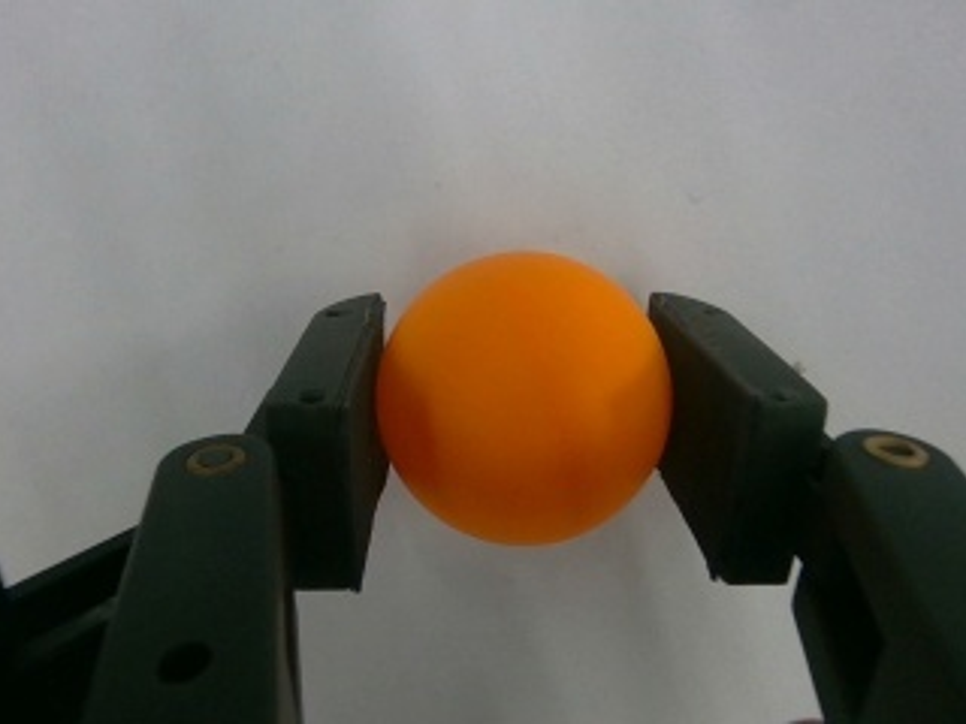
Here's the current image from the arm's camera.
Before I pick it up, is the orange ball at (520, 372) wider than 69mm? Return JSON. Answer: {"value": false}
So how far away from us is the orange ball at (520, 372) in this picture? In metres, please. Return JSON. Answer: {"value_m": 0.084}
